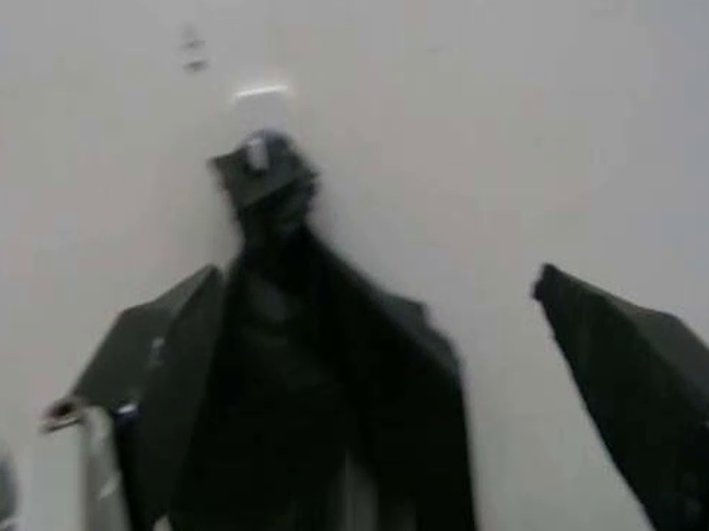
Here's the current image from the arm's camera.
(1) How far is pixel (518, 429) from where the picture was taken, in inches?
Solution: 18.2 in
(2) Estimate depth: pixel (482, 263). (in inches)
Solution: 16.7 in
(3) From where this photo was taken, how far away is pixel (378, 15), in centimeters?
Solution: 37.8 cm
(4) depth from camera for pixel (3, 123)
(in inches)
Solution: 16.0 in
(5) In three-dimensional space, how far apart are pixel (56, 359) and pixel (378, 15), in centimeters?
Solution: 39.6 cm
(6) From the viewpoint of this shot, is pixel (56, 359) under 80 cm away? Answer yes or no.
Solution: yes
